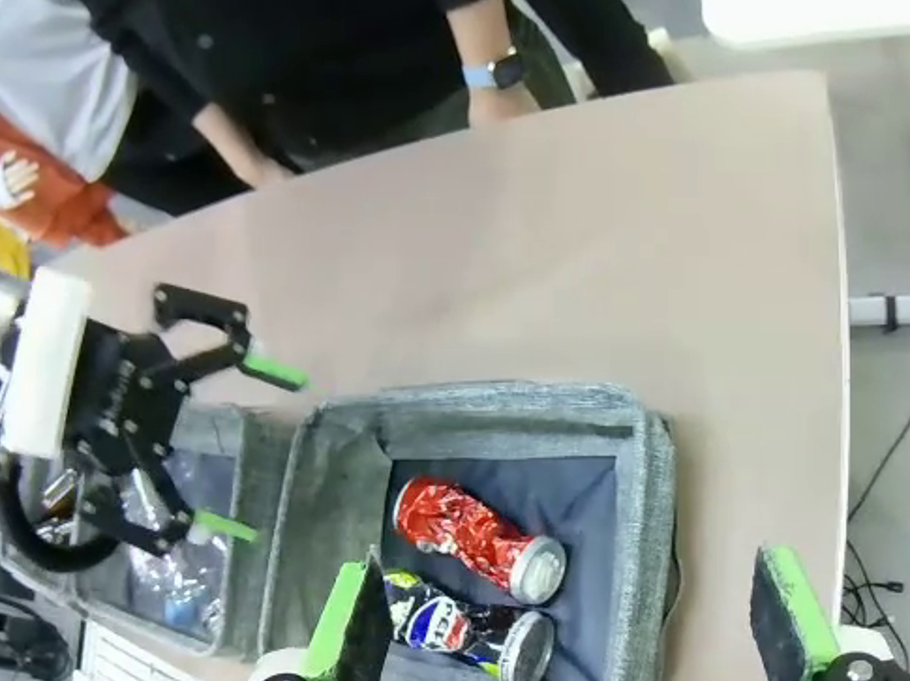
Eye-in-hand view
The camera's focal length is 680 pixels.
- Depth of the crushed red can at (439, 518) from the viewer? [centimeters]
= 47.9
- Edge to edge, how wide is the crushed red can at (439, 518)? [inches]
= 1.7
